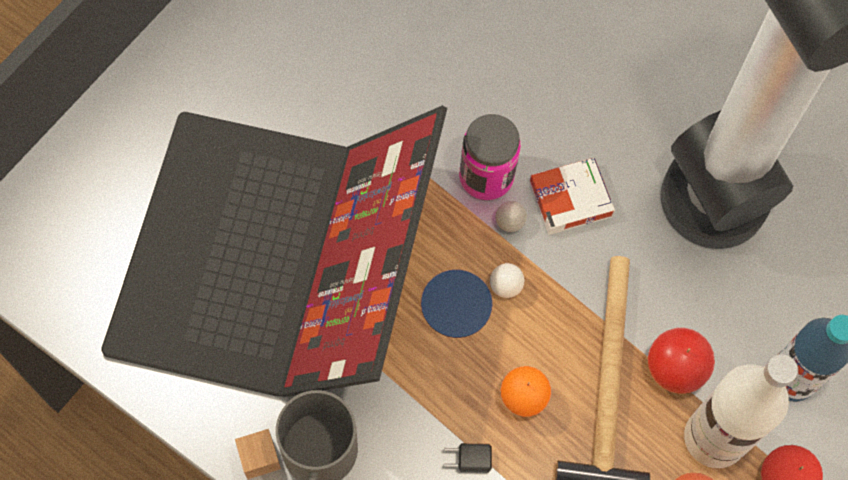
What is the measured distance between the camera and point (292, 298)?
1.68 m

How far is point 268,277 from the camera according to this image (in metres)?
1.69

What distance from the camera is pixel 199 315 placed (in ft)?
5.46

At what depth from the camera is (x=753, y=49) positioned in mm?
1388

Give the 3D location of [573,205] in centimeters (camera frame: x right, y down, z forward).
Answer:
(19.1, -4.4, 171.9)

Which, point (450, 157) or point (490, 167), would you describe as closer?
point (490, 167)

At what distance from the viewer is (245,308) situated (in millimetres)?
1670

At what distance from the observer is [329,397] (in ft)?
5.09

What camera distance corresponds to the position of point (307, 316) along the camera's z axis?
5.419ft

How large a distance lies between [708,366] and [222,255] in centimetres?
61.4

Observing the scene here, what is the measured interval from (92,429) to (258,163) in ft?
2.83

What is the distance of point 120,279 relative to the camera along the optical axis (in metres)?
1.69

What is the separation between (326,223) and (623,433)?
0.45m

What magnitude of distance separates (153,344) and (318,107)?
38.5 centimetres

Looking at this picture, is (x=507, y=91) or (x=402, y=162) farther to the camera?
(x=507, y=91)

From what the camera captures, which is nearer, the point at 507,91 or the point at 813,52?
the point at 813,52

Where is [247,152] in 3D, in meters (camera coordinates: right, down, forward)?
(-0.229, -0.114, 1.749)

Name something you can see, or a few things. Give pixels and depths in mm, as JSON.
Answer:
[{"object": "box", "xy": [571, 196], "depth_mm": 1724}, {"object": "block", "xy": [257, 454], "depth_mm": 1574}]
